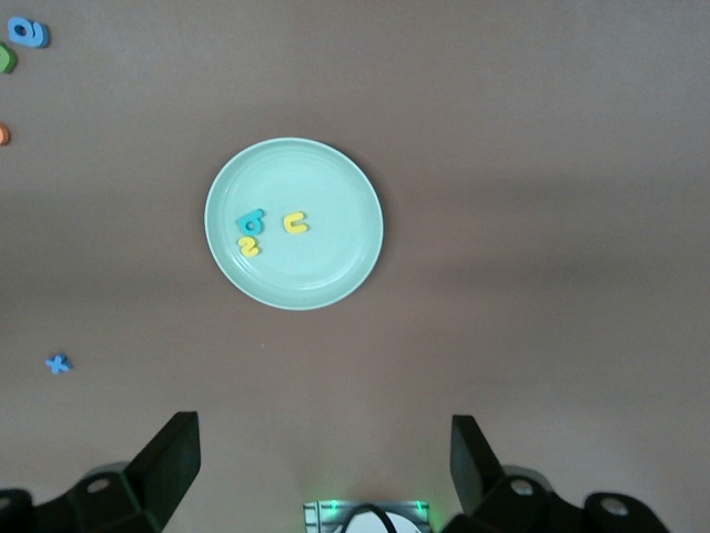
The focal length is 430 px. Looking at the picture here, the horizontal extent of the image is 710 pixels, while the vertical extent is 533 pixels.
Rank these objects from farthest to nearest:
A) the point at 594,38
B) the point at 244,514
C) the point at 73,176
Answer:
1. the point at 244,514
2. the point at 73,176
3. the point at 594,38

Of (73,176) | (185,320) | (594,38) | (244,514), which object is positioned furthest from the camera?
(244,514)

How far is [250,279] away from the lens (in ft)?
1.689

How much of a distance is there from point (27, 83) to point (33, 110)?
0.026m

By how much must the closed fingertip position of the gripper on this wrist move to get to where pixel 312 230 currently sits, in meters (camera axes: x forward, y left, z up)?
(0.337, 0.042, 0.104)

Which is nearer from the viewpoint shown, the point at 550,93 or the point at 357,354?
the point at 550,93

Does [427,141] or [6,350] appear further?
[6,350]

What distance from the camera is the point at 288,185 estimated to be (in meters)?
0.482

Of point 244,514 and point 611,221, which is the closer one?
point 611,221

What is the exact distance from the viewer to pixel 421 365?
1.878ft

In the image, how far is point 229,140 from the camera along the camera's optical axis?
1.539 ft

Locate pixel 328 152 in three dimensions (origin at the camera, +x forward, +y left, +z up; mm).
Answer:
(453, 30, 122)

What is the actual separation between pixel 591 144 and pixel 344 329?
358 millimetres

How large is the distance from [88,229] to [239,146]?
214 mm

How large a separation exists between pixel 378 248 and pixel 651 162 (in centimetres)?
31.8

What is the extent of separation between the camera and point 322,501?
66.8cm

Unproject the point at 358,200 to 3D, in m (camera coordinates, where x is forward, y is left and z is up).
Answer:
(0.483, -0.001, 0.076)

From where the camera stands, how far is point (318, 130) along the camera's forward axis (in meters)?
0.464

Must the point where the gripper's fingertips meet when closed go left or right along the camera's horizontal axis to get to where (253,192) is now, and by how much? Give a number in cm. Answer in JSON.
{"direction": "left", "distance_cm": 10.7}

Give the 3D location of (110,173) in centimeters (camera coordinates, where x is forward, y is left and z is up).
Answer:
(48.4, 28.1, 10.7)

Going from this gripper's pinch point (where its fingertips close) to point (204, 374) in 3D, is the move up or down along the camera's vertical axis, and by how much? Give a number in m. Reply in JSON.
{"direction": "down", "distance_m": 0.085}

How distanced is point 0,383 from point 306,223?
495mm

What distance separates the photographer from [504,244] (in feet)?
1.671

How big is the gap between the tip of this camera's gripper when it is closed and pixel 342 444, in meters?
0.502

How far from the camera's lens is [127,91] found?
452 mm

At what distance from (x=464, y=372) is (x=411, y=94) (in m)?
0.357

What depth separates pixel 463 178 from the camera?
1.580ft
